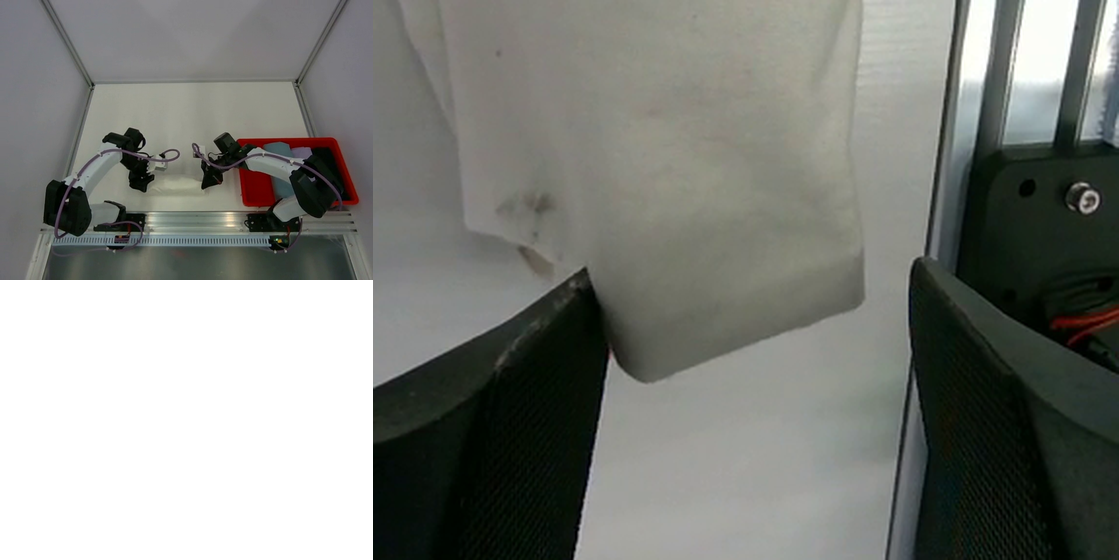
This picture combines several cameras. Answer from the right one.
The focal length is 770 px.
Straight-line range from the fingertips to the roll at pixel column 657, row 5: 58 mm.
